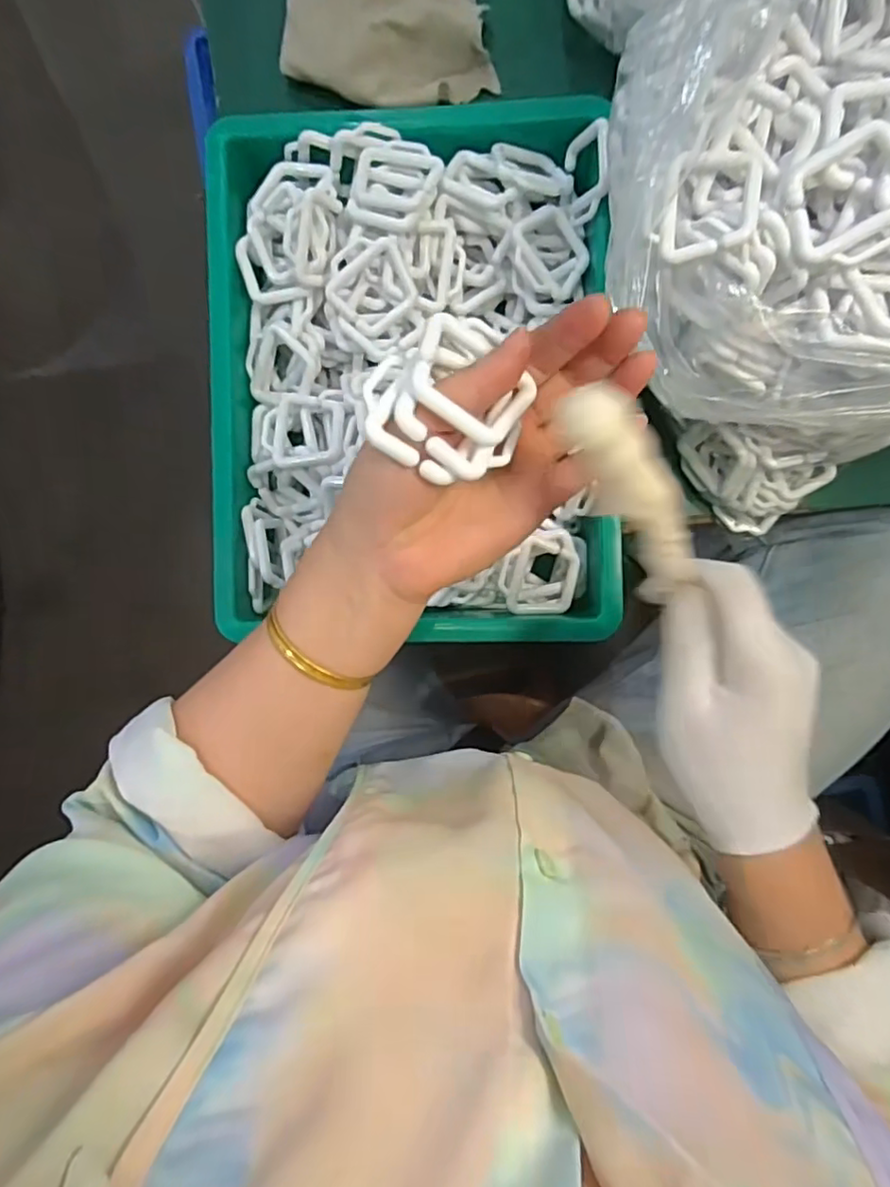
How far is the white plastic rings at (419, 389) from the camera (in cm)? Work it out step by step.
Edges: (372, 447), (499, 335)
Actual span ≈ 7.2 cm
Apparent span = √((499 − 372)² + (447 − 335)²) = 169 px
Focal length ≈ 620 px
Distance from the camera = focal length × actual span / apparent span = 620 × 7.2 / 169 = 26.4 cm
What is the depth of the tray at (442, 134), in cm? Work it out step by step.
Edges: (418, 111), (418, 642)
Actual span ≈ 36.3 cm
Apparent span = 642 − 111 = 531 px
Distance from the camera = focal length × actual span / apparent span = 620 × 36.3 / 531 = 42.4 cm
